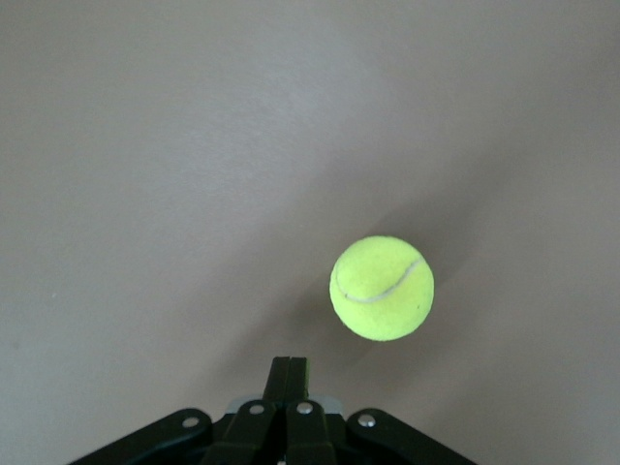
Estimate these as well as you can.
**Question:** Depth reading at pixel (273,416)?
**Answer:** roughly 116 millimeters

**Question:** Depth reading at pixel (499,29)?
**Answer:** roughly 239 millimeters

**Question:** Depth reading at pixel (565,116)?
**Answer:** roughly 247 millimeters

